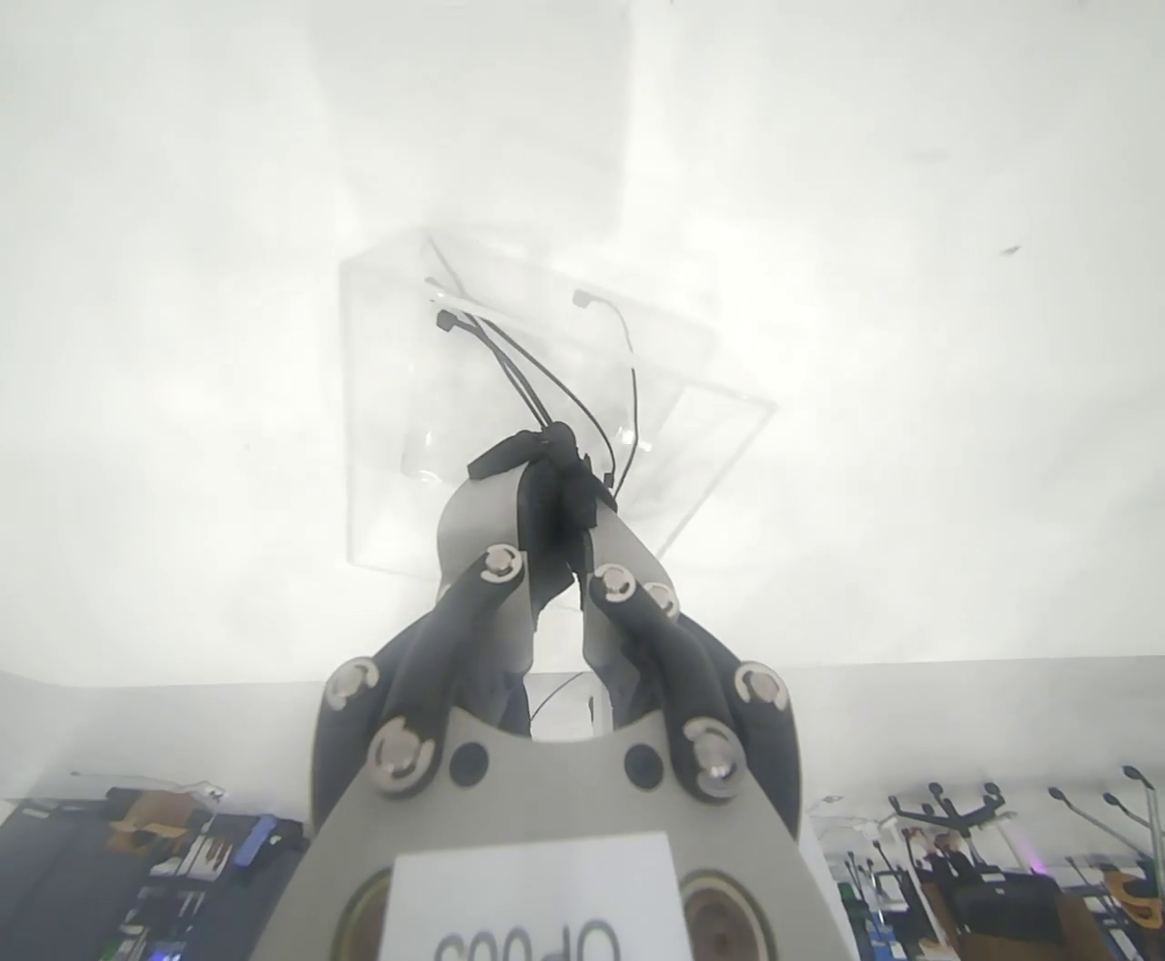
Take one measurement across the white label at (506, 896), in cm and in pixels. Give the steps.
Actual size ~ 3.3 cm
Endpoints: (390, 896), (678, 896)
Size in pixels = 678 - 390 = 288 px
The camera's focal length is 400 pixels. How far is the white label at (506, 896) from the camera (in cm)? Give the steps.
Distance from the camera = focal length * actual size / size in pixels = 400 * 3.3 / 288 = 4.6 cm
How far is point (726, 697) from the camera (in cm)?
7.1
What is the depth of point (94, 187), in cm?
10.2
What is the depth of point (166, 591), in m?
0.216
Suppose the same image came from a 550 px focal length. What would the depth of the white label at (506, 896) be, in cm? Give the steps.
Distance from the camera = focal length * actual size / size in pixels = 550 * 3.3 / 288 = 6.3 cm
